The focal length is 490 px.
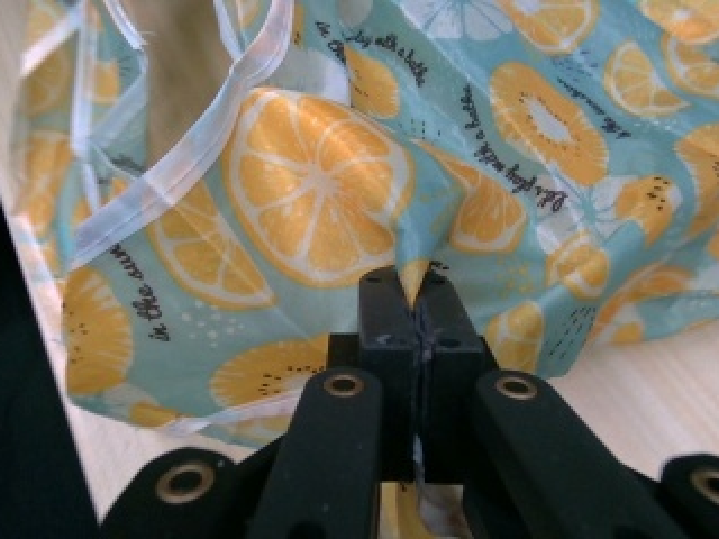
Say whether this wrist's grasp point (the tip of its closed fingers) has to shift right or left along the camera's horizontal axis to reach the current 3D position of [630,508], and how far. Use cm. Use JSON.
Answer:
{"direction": "right", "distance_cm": 2.0}

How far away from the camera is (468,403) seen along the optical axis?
2.87 inches

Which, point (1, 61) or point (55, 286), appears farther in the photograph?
point (1, 61)

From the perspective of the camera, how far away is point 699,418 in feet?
0.642

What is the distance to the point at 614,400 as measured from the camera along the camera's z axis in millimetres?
199

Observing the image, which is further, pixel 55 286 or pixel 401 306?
pixel 55 286

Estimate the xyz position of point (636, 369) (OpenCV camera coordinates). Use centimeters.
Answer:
(11.6, 4.2, 20.4)

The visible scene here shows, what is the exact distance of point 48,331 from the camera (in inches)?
7.72

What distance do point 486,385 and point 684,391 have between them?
0.580 feet

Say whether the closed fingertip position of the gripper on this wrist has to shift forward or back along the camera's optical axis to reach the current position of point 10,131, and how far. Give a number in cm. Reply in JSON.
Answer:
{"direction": "forward", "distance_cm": 12.8}

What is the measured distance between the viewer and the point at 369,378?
0.072m

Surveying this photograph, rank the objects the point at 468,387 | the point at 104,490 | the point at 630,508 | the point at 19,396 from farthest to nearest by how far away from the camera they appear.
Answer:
the point at 19,396 → the point at 104,490 → the point at 468,387 → the point at 630,508

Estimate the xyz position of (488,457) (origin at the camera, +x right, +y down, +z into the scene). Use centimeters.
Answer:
(1.8, 2.6, 6.8)

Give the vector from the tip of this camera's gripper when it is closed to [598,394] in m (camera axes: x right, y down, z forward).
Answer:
(0.091, 0.045, 0.088)

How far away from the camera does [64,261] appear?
206 mm

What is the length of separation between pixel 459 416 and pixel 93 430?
6.37 inches

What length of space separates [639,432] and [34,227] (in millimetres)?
266

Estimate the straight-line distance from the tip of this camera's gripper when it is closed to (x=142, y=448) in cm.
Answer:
12.6

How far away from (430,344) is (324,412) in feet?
0.070

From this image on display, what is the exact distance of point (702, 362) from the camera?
0.674ft

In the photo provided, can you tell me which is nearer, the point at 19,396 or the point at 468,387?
the point at 468,387

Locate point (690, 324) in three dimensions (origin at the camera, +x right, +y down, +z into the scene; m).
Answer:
(0.141, 0.023, 0.209)

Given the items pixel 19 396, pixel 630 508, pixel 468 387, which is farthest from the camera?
pixel 19 396

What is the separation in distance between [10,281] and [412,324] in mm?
275

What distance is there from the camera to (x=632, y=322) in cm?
20.7

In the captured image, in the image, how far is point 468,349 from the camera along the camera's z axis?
74 mm

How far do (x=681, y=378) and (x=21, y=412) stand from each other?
295 millimetres
